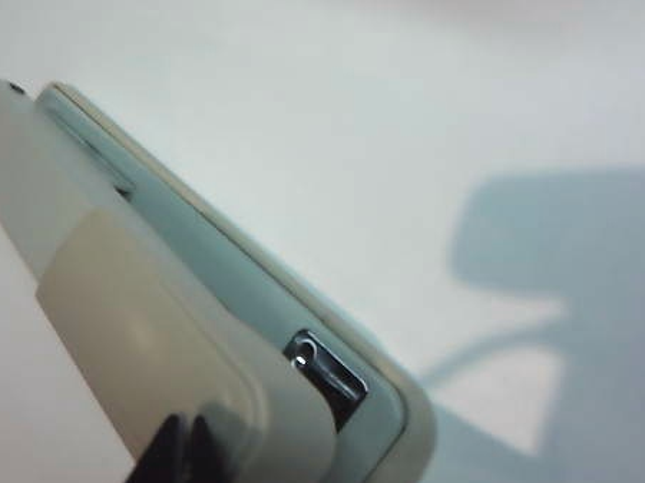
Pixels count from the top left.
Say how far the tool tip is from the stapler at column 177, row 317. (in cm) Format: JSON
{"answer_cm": 2.7}

